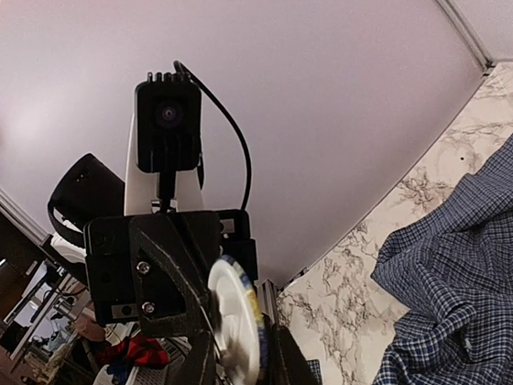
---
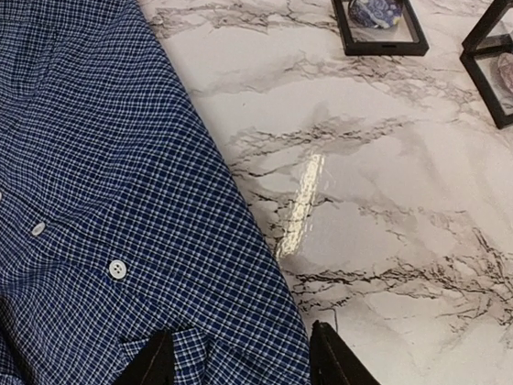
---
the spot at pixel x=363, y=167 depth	200 millimetres
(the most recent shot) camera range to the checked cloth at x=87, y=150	214 millimetres
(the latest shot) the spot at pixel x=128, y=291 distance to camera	186 millimetres
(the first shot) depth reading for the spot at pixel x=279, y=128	601 millimetres
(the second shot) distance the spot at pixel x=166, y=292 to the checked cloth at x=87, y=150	123 millimetres
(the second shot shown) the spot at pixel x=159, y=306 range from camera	181 millimetres
